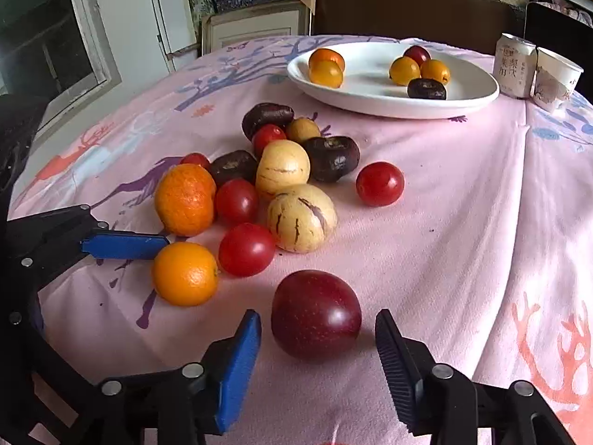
Which direction, left or right, would you tug the small orange @ <185, 274> to get it farther from the middle of the image?
(A) left
(B) right
A
Would it be wrong to deny that the dark red plum is to the left of the small orange @ <185, 274>, from the camera's perspective?
(A) no
(B) yes
A
